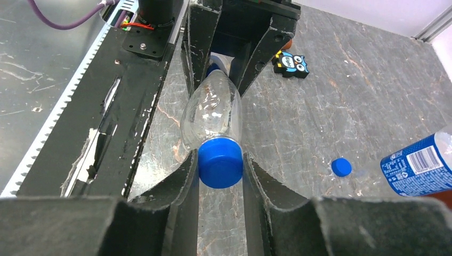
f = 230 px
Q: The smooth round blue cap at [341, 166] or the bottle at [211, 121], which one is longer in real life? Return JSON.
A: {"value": "bottle"}
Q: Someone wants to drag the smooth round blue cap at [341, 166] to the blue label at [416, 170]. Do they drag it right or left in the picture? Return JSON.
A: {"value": "right"}
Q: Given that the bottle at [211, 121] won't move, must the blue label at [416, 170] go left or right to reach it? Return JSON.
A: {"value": "left"}
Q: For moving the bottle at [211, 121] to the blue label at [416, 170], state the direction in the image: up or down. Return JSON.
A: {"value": "down"}
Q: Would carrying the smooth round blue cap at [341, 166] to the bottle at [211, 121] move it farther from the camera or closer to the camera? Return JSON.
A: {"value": "closer"}
